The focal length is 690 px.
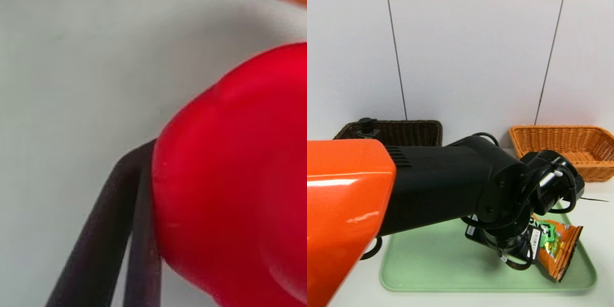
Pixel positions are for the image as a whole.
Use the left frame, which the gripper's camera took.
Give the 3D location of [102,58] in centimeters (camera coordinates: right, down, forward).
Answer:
(-1.0, -1.9, 14.1)

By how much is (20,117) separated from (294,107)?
6.0 centimetres

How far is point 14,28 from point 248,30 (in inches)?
1.83

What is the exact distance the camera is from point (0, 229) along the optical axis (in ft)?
0.499

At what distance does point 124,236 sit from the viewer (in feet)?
0.380

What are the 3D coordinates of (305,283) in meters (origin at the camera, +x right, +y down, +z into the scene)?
(0.023, 0.020, 0.100)

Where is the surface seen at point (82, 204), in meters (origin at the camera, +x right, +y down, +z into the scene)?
(-0.015, 0.011, 0.149)

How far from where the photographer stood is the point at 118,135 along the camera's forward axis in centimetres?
14.4

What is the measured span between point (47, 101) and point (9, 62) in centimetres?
1.1

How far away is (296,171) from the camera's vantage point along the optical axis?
102 millimetres

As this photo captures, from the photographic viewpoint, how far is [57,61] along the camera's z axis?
0.142 meters

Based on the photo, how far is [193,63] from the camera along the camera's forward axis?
139 millimetres

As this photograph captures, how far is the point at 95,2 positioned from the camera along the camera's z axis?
139 mm

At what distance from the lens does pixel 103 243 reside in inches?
4.38

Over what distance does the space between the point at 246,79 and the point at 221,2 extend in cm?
2.1

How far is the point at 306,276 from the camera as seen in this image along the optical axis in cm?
9.9

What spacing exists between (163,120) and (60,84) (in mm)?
22

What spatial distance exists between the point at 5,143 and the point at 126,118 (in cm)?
2.6
